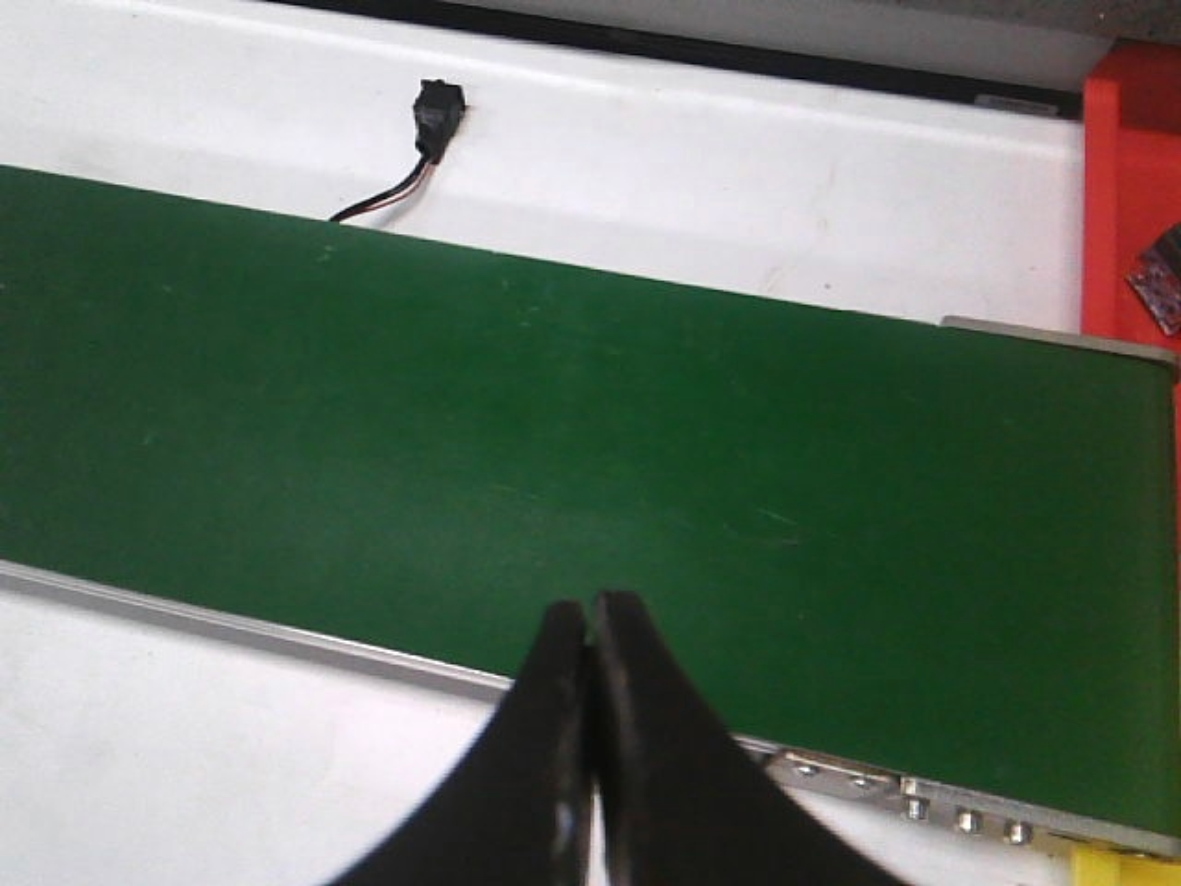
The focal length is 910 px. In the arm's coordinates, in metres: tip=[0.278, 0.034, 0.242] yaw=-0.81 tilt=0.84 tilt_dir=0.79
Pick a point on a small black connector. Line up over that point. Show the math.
Small black connector: pixel (440, 106)
Spot straight below the gripper: (625, 799)
Offset right in the picture ≈ -0.081 m
Offset up in the picture ≈ 0.314 m
Picture right, in the arm's axes = (cos(yaw), sin(yaw)) = (cos(-0.81), sin(-0.81)) = (0.689, -0.724)
Picture up, in the arm's axes = (-sin(yaw), cos(yaw)) = (0.724, 0.689)
Move = offset right × picture right + offset up × picture up = -0.081 × (0.689, -0.724) + 0.314 × (0.724, 0.689) = (0.172, 0.275) m
Target = tip + move = (0.278, 0.034) + (0.172, 0.275) = (0.450, 0.309) m
Length of the move = √(0.172² + 0.275²) = 0.324 m
Lined up before moving (within 0.02 m)? 0.324 ≥ 0.02, so no
